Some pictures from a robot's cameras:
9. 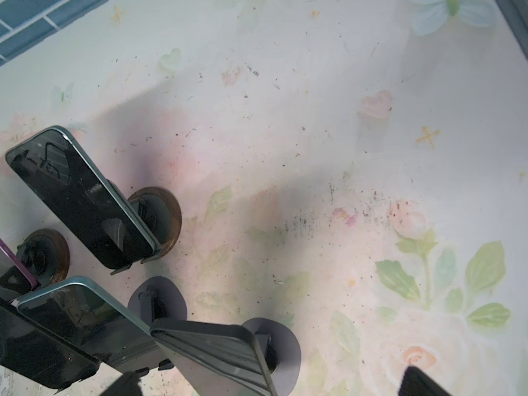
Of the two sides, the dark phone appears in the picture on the left.
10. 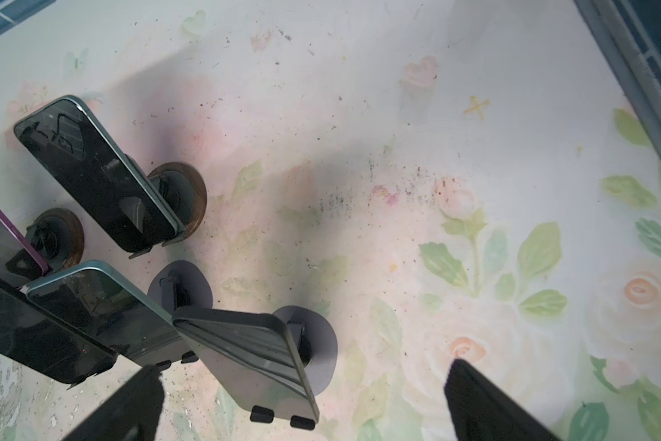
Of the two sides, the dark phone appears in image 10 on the left.
